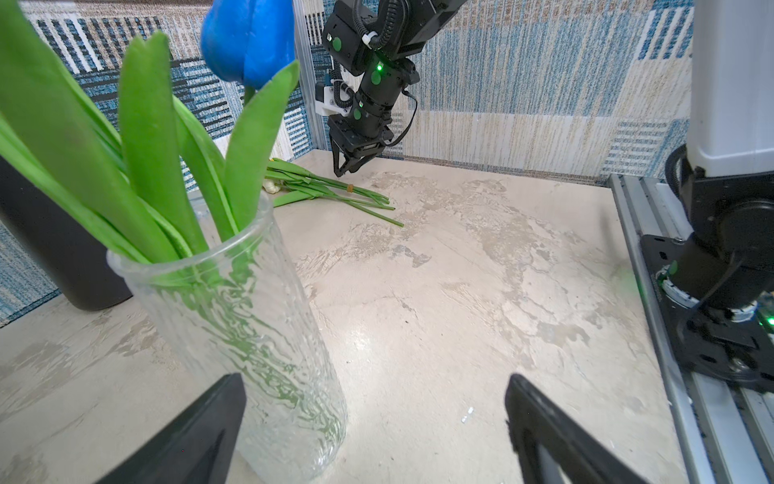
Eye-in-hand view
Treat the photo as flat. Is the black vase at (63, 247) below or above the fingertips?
The black vase at (63, 247) appears above the fingertips in the photo.
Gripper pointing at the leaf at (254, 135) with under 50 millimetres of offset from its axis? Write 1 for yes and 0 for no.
0
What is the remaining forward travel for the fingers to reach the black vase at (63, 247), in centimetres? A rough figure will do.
Around 22 centimetres forward.
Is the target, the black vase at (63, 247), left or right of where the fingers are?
Going by the photo, left.
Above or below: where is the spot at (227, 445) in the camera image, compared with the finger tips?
The spot at (227, 445) appears below the finger tips in the camera image.
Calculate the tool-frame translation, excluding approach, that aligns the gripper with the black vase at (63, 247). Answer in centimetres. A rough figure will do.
Go 36 centimetres left and 7 centimetres down.
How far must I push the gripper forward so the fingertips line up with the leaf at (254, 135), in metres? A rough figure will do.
Roughly 0.07 metres ahead of the tips.
